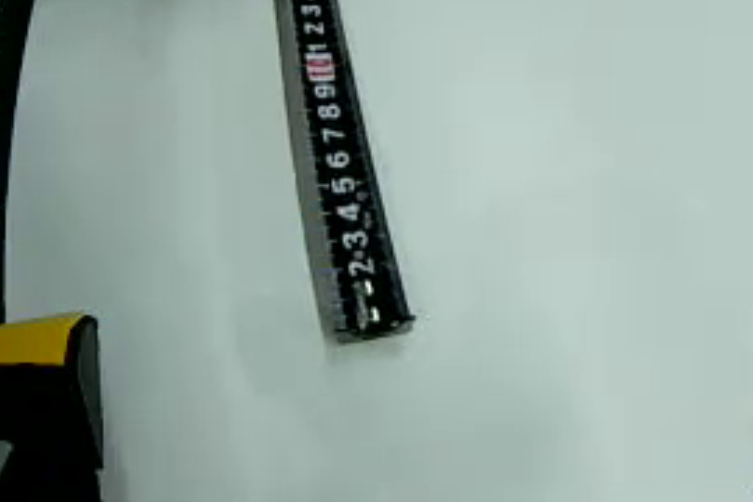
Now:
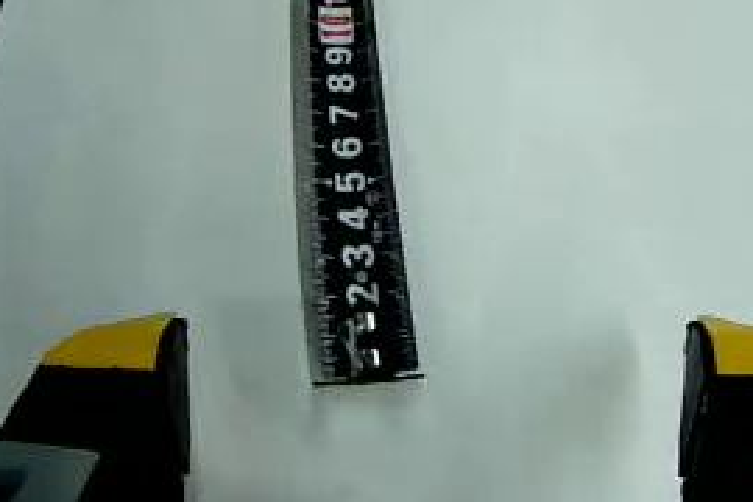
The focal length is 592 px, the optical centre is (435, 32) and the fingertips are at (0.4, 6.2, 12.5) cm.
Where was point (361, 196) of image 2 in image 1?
[354, 198]
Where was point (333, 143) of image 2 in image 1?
[327, 157]
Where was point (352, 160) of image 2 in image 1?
[343, 169]
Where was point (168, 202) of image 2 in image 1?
[185, 237]
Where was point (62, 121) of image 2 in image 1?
[87, 164]
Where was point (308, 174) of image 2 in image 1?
[311, 182]
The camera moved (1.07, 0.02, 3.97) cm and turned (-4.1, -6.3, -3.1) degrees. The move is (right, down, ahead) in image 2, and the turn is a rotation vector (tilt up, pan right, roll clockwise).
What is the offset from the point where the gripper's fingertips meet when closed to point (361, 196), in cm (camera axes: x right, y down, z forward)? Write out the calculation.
Match in image 1: (354, 198)
Lens distortion: small
With the camera's turn undone = (354, 198) rotated by (4.1, 6.3, 3.1) degrees = (413, 149)
Shift in x = 413 - 361 = 52 px
Pixels from centre = 413 - 435 = -22 px
Depth = (focal length · move right - pixels from centre · move ahead) / shift = (592 · 1.07 - (-22) · 3.97) / 52 = (633.44 - (-87.34)) / 52 = 720.78 / 52 = 13.9 cm
Right of the camera ≈ -1.8 cm
Down from the camera ≈ 4.0 cm
From the fingertips = (right, down, depth) - fingertips = (-1.8, 4.0, 13.9) - (0.4, 6.2, 12.5) = (-2.2, -2.2, 1.4) cm
Between the fingers? no
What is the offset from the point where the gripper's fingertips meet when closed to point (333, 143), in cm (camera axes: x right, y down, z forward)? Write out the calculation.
Match in image 1: (327, 157)
Lens distortion: small
With the camera's turn undone = (327, 157) rotated by (4.1, 6.3, 3.1) degrees = (389, 108)
Shift in x = 389 - 333 = 56 px
Pixels from centre = 389 - 435 = -46 px
Depth = (focal length · move right - pixels from centre · move ahead) / shift = (592 · 1.07 - (-46) · 3.97) / 56 = (633.44 - (-182.62)) / 56 = 816.06 / 56 = 14.6 cm
Right of the camera = (x - centre x) · depth / focal length = (333 - 435) · 14.6 / 592 = -2.5 cm
Down from the camera = (y - centre y) · depth / focal length = (143 - 32) · 14.6 / 592 = 2.7 cm
From the fingertips = (right, down, depth) - fingertips = (-2.5, 2.7, 14.6) - (0.4, 6.2, 12.5) = (-2.9, -3.5, 2.1) cm
Between the fingers? no
